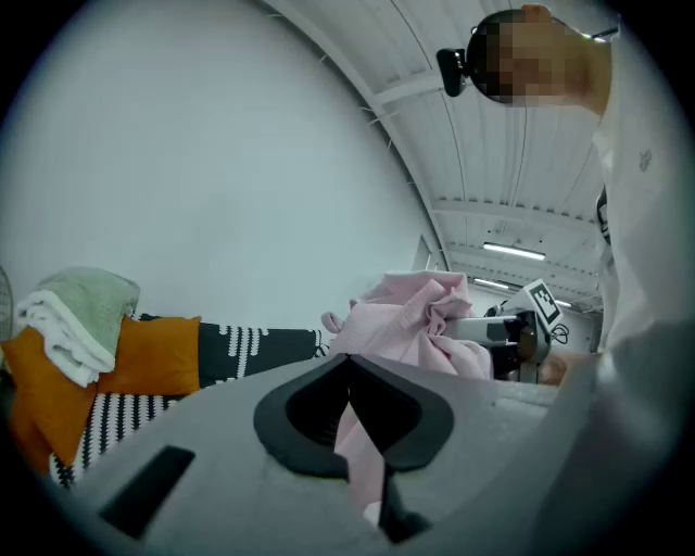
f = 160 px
Seen from the camera, the spot at 497,295 lies at a depth of 4.2 m.
Relative to the camera, the spot at 373,248 sits at a depth of 1.8 m.
The Euclidean distance from the spot at 438,172 to the spot at 421,205 measures 0.8 m.
From where the picture was taken, the spot at 300,158 is about 0.9 m away.
